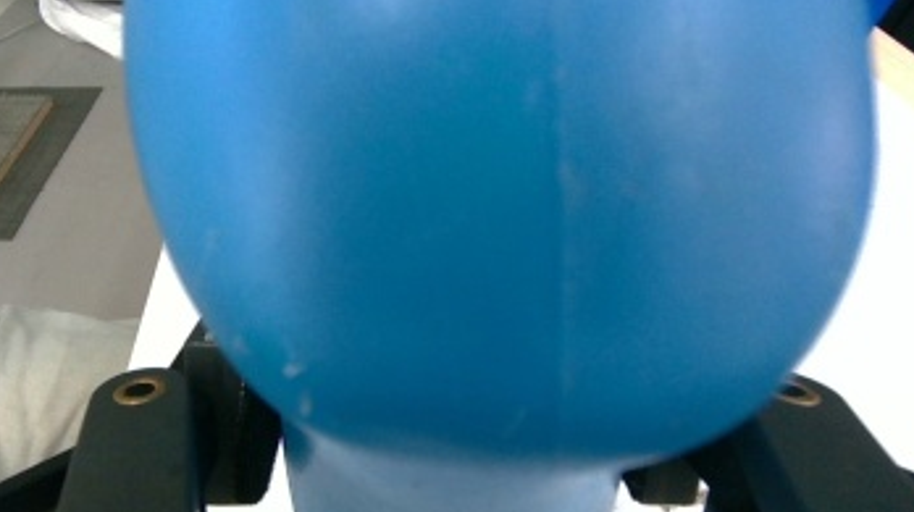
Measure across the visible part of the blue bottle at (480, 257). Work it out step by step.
Real size ~ 6.2 cm
Edges: (174, 257), (852, 257)
Size in the image = 852 - 174 = 678 px
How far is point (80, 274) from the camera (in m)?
1.136
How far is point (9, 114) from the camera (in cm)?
146.8
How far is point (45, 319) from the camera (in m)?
0.461
